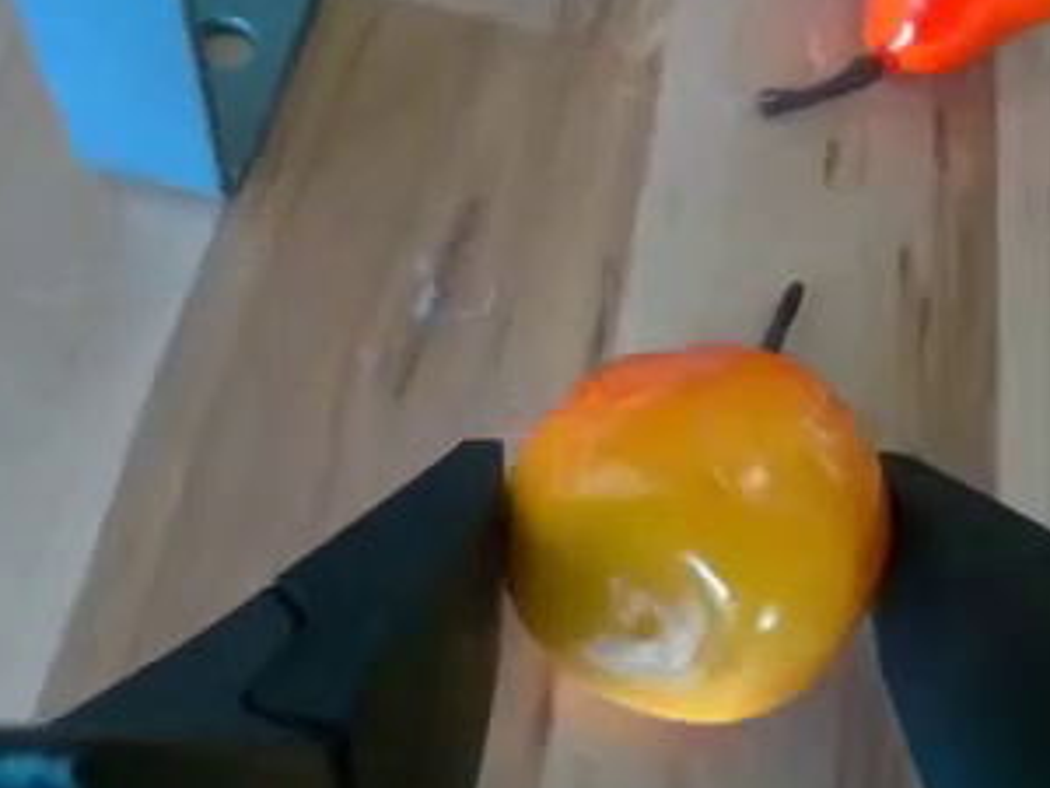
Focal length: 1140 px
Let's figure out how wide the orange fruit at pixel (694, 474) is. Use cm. 3.1 cm, roughly.
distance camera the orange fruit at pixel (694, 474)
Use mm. Looks like 87 mm.
